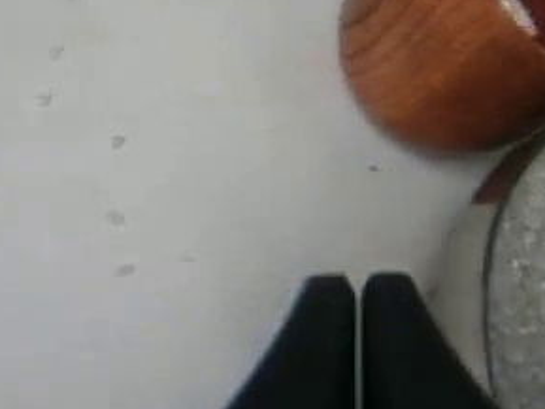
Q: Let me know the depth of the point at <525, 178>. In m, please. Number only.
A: 0.237
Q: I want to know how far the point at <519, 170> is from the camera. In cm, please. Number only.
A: 22.6
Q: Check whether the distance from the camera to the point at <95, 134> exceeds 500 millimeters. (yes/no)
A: no
